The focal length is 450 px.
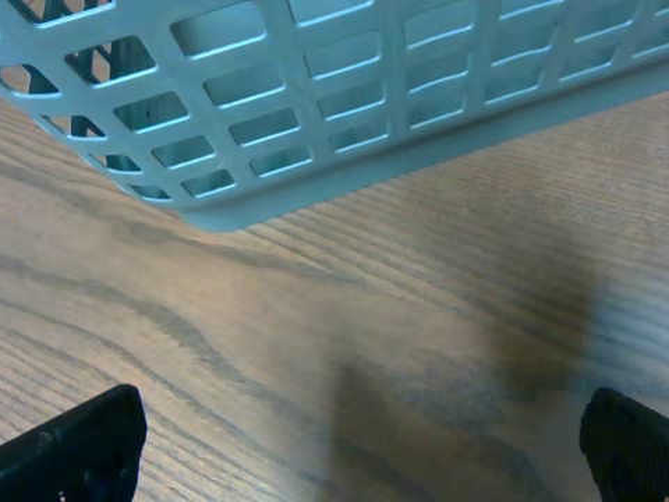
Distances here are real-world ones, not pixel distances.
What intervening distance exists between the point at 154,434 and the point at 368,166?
0.158m

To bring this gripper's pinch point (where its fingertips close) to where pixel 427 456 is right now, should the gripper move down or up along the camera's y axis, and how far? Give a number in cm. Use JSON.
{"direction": "down", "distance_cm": 4.7}

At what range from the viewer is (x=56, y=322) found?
0.244 m

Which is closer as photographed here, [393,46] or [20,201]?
[393,46]

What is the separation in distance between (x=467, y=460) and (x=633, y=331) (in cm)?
8.8

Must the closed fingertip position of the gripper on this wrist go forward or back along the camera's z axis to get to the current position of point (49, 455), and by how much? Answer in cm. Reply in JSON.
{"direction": "back", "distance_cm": 2.4}

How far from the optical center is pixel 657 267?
193 mm

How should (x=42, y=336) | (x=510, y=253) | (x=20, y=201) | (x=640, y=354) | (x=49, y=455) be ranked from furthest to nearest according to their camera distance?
1. (x=20, y=201)
2. (x=42, y=336)
3. (x=510, y=253)
4. (x=640, y=354)
5. (x=49, y=455)

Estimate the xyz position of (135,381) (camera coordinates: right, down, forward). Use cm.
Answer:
(-9.3, 6.2, 21.8)

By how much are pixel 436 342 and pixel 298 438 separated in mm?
71

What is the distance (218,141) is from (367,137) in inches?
2.52

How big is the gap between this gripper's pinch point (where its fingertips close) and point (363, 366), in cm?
10.6

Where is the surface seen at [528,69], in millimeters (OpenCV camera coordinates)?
(81, -75, 183)

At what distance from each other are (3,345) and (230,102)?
7.25 inches

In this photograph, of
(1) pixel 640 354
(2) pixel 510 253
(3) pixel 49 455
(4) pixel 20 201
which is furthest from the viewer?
(4) pixel 20 201

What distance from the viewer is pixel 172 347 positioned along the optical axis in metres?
0.223

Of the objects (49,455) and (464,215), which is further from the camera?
(464,215)

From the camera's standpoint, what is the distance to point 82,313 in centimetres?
24.4

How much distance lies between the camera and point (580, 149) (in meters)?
0.231

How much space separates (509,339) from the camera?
191mm

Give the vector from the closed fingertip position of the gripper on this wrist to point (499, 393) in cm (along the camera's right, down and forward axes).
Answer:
(6.3, 2.5, 8.6)

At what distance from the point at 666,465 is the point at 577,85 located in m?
0.187

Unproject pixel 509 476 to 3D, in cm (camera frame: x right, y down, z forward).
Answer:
(6.6, 8.5, 16.6)

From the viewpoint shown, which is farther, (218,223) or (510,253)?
(218,223)

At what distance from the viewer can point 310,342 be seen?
8.27 inches

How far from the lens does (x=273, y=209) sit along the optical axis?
9.51 inches

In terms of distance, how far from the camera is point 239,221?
242mm
